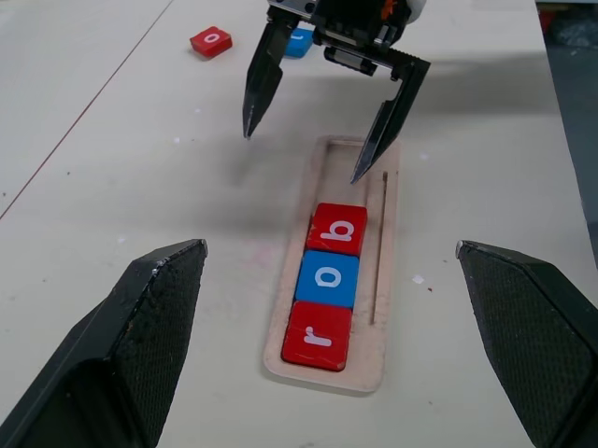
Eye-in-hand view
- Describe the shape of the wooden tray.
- It is a long, narrow rectangle with rounded corners.
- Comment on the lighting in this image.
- Fairly even, with soft shadows
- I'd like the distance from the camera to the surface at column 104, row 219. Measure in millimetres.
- 230 millimeters.
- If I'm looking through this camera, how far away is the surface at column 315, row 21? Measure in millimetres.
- 197 millimeters.
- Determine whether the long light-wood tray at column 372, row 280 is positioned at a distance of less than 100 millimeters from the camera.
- Nope.
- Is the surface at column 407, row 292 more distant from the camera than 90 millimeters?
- Yep.
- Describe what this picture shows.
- A robot gripper is above a white table holding a wooden tray of red and blue lettered blocks, with more blocks lying farther away and the dark fingers of another gripper in the foreground.
